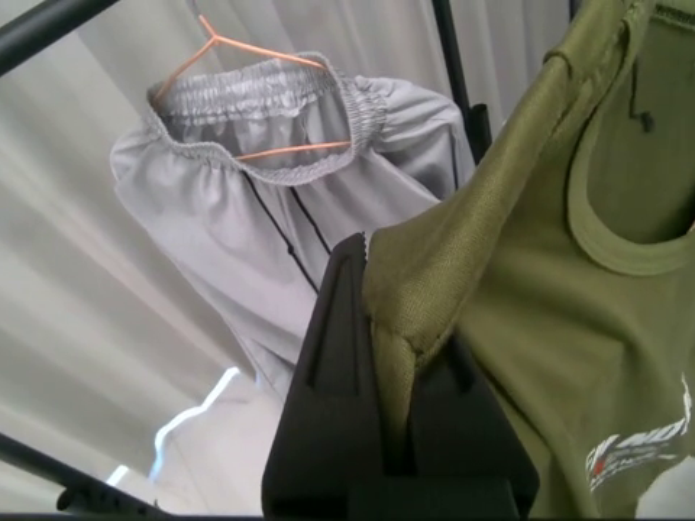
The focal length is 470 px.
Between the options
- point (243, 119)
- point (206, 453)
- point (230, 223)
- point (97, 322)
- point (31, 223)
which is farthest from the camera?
point (206, 453)

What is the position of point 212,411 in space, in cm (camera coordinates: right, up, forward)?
(-43.1, -48.4, 148.0)

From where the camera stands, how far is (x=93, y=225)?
102.2 cm

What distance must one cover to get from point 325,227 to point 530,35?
1529 mm

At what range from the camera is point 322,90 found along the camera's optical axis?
44.7 centimetres

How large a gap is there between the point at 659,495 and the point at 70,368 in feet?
4.401

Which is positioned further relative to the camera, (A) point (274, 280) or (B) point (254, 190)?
(A) point (274, 280)

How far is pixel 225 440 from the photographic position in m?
1.392

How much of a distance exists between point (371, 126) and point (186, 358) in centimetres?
113.2

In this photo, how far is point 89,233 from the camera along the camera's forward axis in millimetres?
1024

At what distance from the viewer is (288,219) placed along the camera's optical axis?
0.557 metres

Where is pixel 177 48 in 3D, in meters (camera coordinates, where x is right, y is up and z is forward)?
(-0.352, 0.440, 0.957)

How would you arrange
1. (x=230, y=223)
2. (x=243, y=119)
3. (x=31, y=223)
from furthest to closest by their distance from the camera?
(x=31, y=223)
(x=230, y=223)
(x=243, y=119)

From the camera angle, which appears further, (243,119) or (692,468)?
(692,468)

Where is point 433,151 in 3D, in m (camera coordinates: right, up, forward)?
(0.086, 0.109, 0.472)

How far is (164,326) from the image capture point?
1.267 metres

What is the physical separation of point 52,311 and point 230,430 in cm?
62.9

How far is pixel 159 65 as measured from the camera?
0.951 metres

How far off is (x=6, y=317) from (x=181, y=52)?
2.246 ft

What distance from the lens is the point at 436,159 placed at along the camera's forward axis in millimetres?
474

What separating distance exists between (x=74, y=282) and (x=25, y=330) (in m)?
0.149

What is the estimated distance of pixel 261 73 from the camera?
1.500 ft

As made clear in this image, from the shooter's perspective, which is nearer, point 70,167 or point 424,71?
point 70,167
